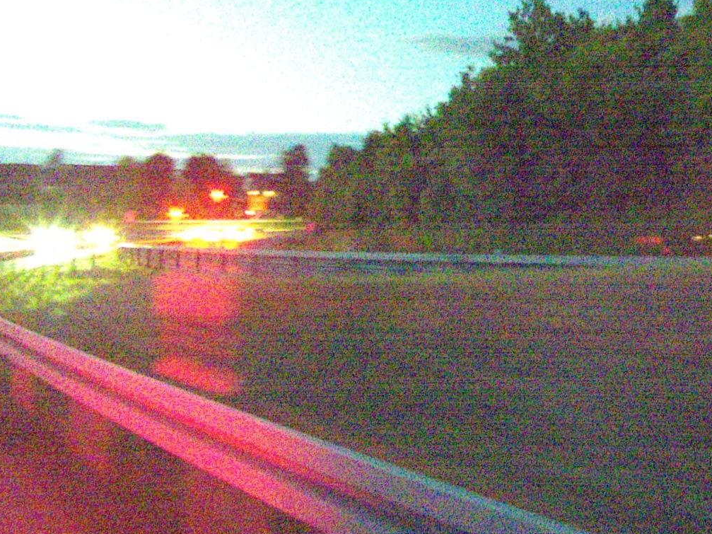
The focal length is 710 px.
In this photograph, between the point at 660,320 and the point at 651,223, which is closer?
the point at 660,320

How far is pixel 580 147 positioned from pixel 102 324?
2336cm

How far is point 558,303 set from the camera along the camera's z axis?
5.72 metres

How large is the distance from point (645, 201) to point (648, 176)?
44.7 inches

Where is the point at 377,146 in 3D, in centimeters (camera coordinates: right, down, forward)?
(257, -1293, 7796)

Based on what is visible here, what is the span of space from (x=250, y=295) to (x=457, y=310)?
12.6 ft

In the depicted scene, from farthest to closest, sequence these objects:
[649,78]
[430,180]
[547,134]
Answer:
[430,180]
[649,78]
[547,134]

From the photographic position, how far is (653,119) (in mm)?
29365

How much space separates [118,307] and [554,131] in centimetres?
2534

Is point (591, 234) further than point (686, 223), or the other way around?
point (591, 234)

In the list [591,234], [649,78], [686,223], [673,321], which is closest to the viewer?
[673,321]

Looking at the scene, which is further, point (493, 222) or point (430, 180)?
point (430, 180)

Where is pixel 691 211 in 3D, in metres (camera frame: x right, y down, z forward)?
(12.90, -2.03, 25.43)

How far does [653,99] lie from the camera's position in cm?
3290

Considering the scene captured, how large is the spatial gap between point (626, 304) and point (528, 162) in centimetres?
2873

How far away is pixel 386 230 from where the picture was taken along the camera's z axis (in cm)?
5218

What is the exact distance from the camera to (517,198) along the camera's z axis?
33491mm

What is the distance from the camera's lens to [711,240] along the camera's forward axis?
23359 mm

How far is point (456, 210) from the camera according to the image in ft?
132

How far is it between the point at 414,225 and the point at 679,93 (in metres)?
20.3

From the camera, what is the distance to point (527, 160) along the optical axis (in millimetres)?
32331

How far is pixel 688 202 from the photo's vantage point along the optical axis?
25835 millimetres

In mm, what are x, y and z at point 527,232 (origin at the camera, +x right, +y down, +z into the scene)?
(7964, -1534, 31872)
